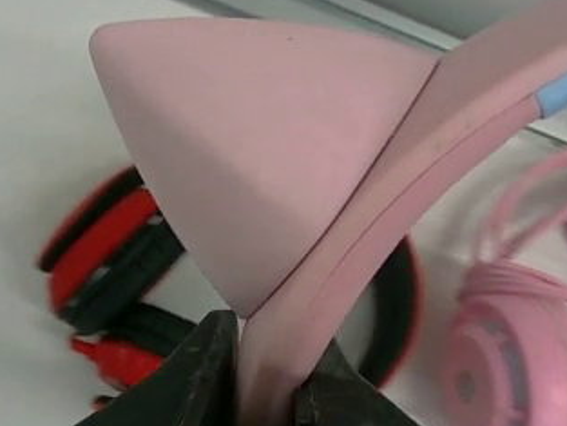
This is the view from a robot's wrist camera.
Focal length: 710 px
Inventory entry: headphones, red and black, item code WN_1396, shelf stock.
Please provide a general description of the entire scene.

A dark gripper at the bottom of the view holds a pink curved band with a pointed, ear-shaped piece attached to it. Behind it, a red and black pair of headphones rests on a pale surface, and a pink rounded object with a cord wrapped around it lies to the right. The background is blurred.

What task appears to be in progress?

Gripping a pink headband-like item.

Find the real distance, not the image one, between the surface at (368, 13) and the cat ear at (252, 138). Measure in cm. No need to be exact.

40 cm

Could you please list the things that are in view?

In view are a pink band with a pointed ear shape, red and black headphones, a pink object with a cord, a dark gripper and a pale surface.

How far is the surface at (368, 13) from where the picture was taken? Measure in cm. No need to be exact.

48 cm

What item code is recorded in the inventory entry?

The recorded item code is WN_1396.

